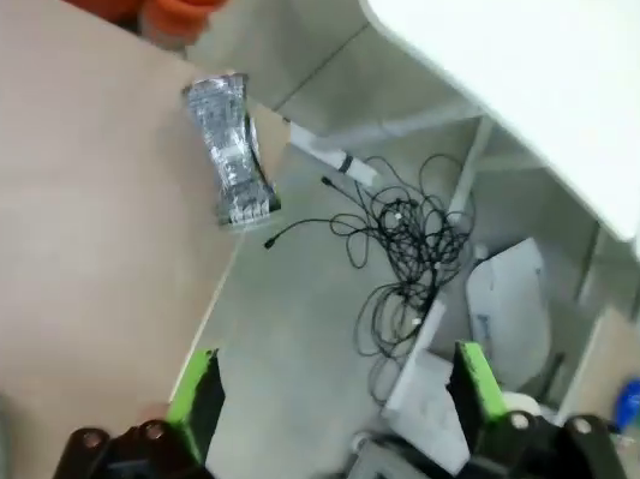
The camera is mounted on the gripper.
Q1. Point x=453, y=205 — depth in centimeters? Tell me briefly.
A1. Roughly 149 cm.

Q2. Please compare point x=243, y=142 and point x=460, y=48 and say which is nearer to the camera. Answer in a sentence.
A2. Point x=243, y=142 is nearer the lens.

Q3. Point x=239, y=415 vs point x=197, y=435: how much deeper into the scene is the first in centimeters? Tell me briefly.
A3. Something like 114 cm.

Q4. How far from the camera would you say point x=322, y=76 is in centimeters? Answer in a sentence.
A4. Its depth is about 130 cm.

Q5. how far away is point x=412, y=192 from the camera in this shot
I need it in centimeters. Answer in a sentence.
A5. That's 143 cm.

